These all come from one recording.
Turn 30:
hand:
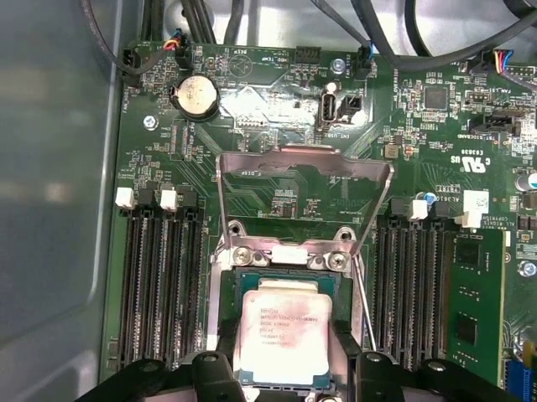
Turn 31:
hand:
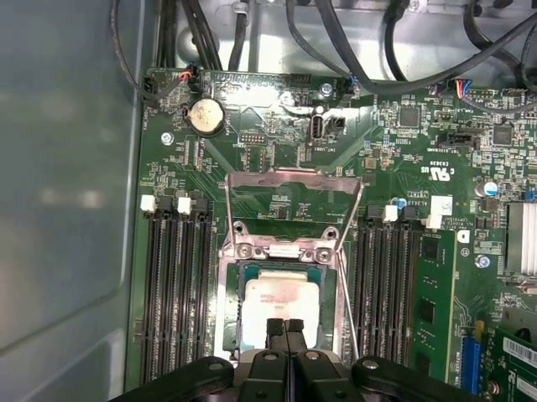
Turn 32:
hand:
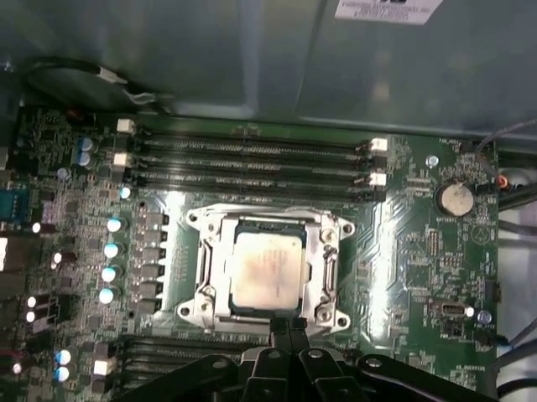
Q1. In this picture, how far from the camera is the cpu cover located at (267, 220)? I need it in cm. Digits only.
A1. 20.0

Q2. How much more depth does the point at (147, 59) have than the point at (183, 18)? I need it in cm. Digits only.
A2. 3.3

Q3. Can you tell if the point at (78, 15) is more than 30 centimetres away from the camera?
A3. no

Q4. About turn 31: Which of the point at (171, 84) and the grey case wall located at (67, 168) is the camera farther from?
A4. point at (171, 84)

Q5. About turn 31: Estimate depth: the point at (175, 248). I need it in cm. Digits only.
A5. 19.8

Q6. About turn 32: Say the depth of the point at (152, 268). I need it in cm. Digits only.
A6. 19.3

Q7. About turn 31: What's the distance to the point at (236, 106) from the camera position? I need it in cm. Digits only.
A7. 20.2

